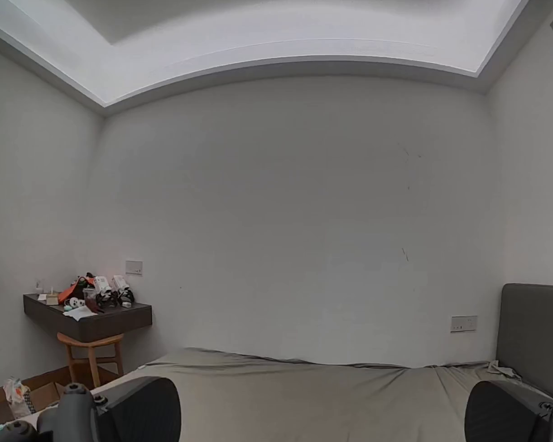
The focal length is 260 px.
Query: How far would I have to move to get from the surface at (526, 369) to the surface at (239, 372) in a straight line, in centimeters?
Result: around 152 cm
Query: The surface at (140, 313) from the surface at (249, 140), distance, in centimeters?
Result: around 134 cm
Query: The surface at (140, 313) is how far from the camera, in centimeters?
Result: around 151 cm
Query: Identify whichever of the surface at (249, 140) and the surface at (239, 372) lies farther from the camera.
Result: the surface at (249, 140)
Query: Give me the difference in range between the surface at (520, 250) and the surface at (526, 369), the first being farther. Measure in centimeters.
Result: around 31 cm
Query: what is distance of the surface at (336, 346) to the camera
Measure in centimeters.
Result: around 131 cm
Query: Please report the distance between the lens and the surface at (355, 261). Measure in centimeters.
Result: around 137 cm
